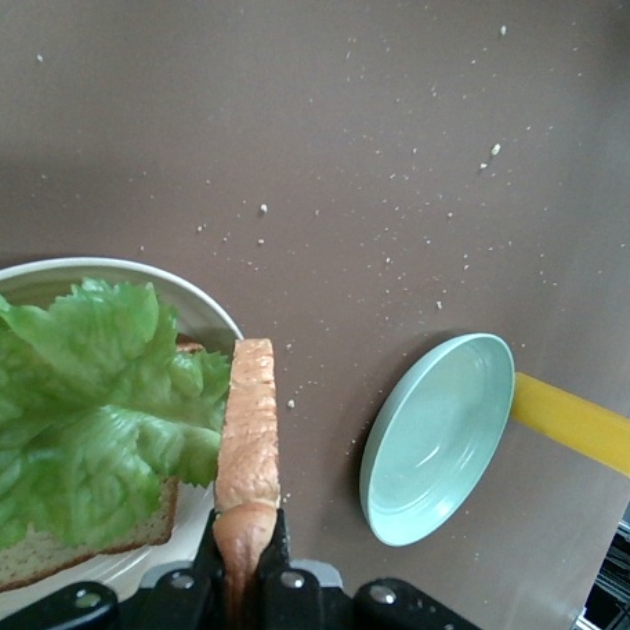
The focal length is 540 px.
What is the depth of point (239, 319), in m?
0.302
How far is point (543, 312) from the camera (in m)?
0.565
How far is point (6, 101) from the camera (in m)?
0.195
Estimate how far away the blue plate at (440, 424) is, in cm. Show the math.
Actual size ≈ 19.8 cm
Edges: (376, 534), (494, 336)
Apparent size = √((494 − 376)² + (534 − 336)²) = 230 px
Depth = focal length × actual size / apparent size = 540 × 19.8 / 230 = 46.5 cm
